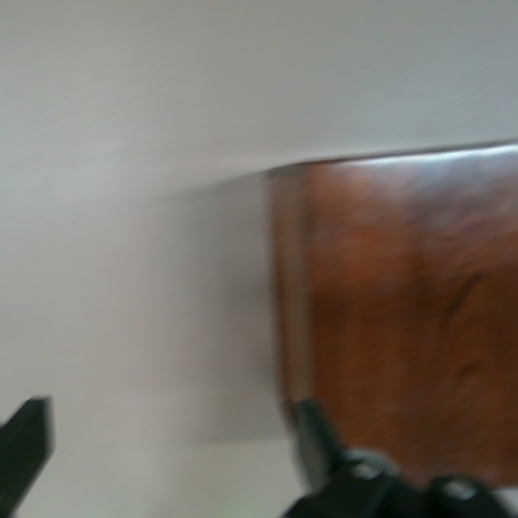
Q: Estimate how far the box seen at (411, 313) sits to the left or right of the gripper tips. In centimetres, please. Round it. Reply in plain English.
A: Something like 21cm to the right.
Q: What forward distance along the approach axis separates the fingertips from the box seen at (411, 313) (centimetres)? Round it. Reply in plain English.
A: Around 22cm forward.
